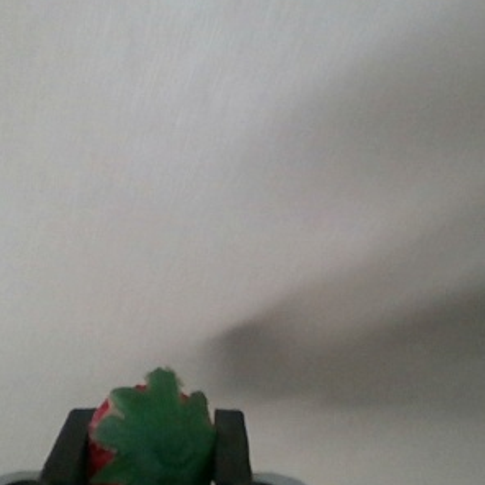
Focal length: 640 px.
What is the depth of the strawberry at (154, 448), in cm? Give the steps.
True size ≈ 2.7 cm
Endpoints: (90, 446), (214, 451)
Size in pixels = √((214 − 90)² + (451 − 446)²) = 124 px
Depth = focal length × true size ÷ size in pixels = 640 × 2.7 ÷ 124 = 13.9 cm
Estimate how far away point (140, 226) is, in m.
0.201
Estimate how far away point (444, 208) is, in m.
0.171
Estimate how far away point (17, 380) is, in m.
0.232
